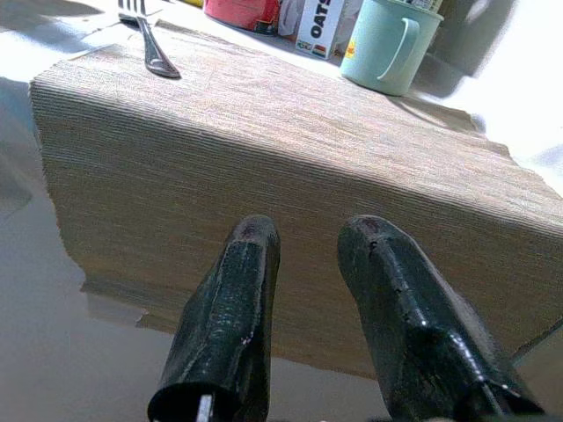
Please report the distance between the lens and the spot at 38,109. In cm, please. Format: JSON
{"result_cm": 17.5}
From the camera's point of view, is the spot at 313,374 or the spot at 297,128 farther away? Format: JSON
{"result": "spot at 313,374"}
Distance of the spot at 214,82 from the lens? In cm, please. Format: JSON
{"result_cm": 25.0}
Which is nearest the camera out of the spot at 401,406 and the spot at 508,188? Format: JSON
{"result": "spot at 401,406"}
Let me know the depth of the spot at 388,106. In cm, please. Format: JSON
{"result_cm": 34.2}
